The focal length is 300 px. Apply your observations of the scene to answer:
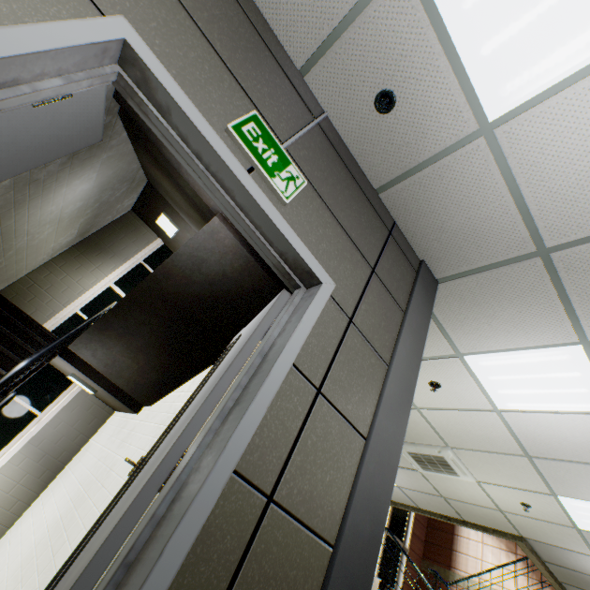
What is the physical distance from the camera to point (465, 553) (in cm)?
1049

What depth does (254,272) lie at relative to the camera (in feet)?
12.1

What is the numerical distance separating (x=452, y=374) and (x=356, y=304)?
2306 millimetres

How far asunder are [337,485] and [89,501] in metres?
3.76

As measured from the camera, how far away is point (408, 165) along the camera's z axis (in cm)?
220

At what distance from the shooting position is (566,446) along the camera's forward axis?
3.43 metres

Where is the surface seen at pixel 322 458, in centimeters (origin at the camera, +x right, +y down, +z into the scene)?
(13, 77, 140)

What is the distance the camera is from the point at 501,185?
6.65ft

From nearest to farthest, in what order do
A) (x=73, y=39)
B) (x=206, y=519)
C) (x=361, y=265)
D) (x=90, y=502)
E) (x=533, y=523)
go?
(x=206, y=519) < (x=73, y=39) < (x=361, y=265) < (x=90, y=502) < (x=533, y=523)

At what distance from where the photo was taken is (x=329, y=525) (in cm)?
134

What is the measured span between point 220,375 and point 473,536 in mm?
14100

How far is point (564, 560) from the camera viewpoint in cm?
543

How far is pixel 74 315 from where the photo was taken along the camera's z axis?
6181 millimetres

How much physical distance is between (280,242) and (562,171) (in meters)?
1.80

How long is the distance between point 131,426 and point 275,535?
445 centimetres

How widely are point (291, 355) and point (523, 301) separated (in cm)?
223

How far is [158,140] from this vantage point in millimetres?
3172

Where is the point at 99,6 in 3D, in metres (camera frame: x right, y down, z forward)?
(-0.79, -1.18, 1.22)

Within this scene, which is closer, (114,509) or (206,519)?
(206,519)

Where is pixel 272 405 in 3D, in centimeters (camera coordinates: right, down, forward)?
(-10, 48, 129)

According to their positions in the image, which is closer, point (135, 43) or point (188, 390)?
point (135, 43)

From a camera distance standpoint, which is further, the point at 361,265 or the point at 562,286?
the point at 562,286

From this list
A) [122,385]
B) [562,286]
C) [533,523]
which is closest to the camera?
[562,286]
